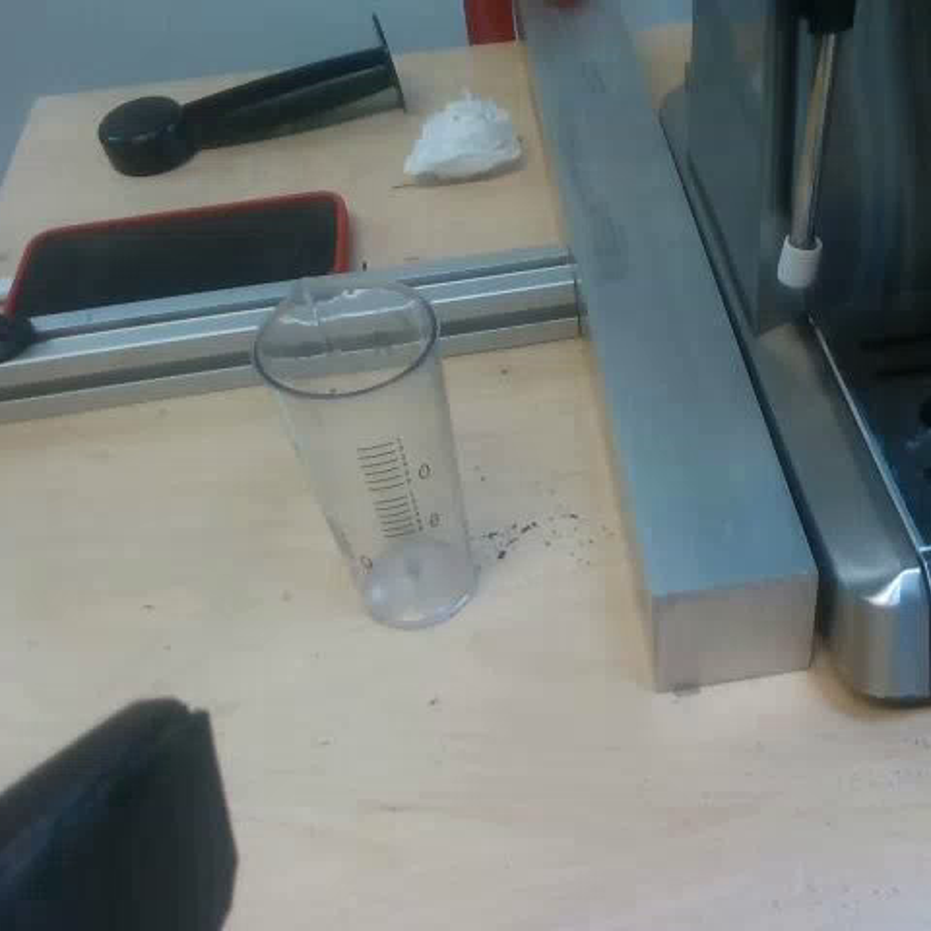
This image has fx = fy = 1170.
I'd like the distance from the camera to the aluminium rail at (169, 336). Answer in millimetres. Approximately 470 mm.
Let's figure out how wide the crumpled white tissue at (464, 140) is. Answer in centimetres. It measures about 3.7 cm.
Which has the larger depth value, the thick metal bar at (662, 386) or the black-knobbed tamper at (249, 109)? The farther one is the black-knobbed tamper.
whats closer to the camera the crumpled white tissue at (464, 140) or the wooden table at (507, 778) The wooden table.
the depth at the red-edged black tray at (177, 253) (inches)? The depth is 20.8 in.
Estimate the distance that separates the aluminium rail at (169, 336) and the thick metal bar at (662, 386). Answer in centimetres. Best guess: 20.5 cm.
